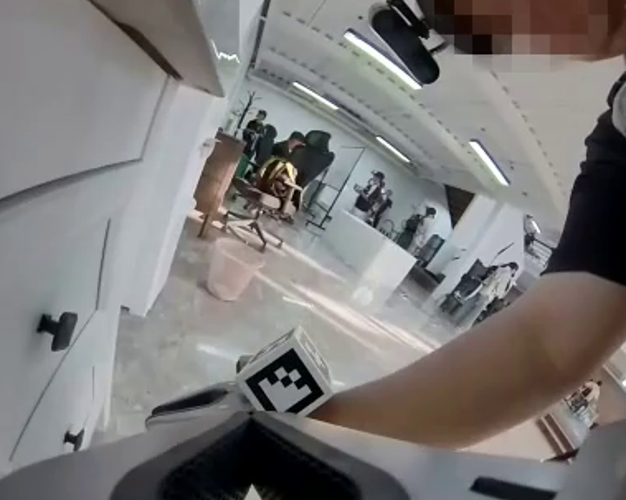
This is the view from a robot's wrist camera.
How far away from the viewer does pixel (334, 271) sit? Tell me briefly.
From the lens, pixel (334, 271) is about 3.02 meters away.
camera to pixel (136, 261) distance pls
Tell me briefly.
The camera depth at pixel (136, 261) is 0.72 meters.
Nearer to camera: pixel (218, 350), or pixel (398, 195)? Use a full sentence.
Between pixel (218, 350) and pixel (398, 195), the lens is nearest to pixel (218, 350).
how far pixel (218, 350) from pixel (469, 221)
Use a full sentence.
The actual distance between pixel (218, 350) and pixel (469, 221) is close to 7.28 meters.
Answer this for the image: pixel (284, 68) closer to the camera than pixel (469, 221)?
Yes.
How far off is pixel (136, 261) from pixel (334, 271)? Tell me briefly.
The Euclidean distance from pixel (334, 271) to pixel (136, 261) measures 2.47 meters.
